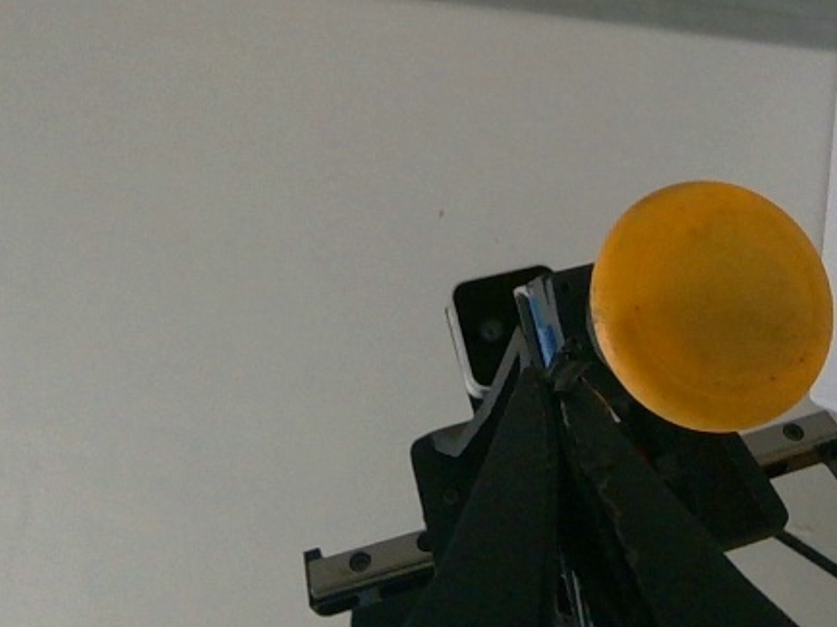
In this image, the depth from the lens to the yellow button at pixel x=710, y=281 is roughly 10.7 cm.
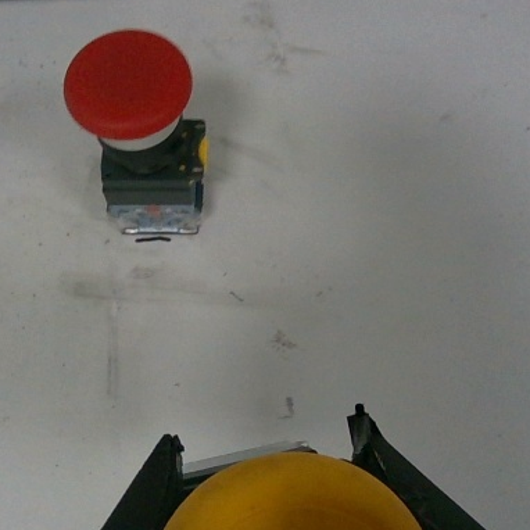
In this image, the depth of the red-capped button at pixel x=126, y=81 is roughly 16.2 cm.
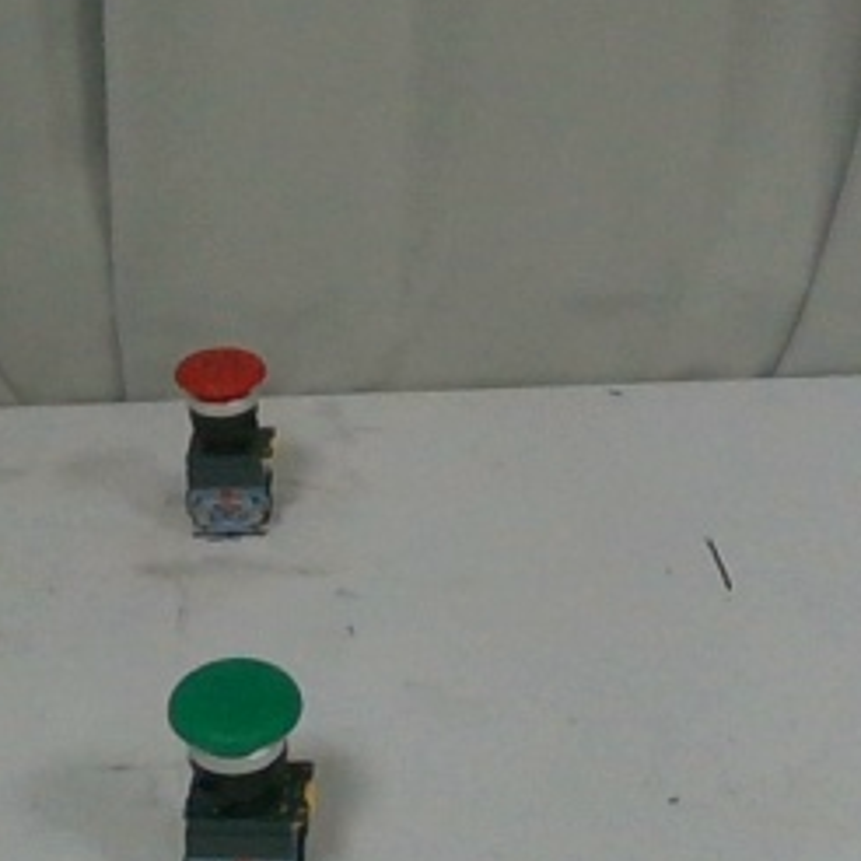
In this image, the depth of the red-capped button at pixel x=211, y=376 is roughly 57.7 cm.
